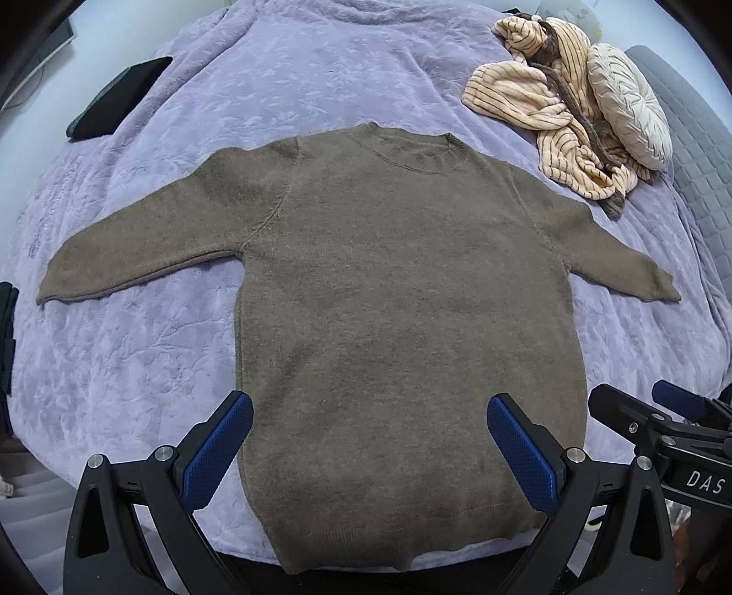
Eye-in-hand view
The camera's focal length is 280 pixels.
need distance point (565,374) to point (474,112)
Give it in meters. That's roughly 0.475 m.
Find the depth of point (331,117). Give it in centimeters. 34.6 cm or so.
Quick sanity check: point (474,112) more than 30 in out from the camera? No
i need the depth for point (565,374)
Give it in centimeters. It's 27.0 cm away.
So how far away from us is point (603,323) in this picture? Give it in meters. It's roughly 0.315 m from the lens.
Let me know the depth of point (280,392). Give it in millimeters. 229 mm, roughly.
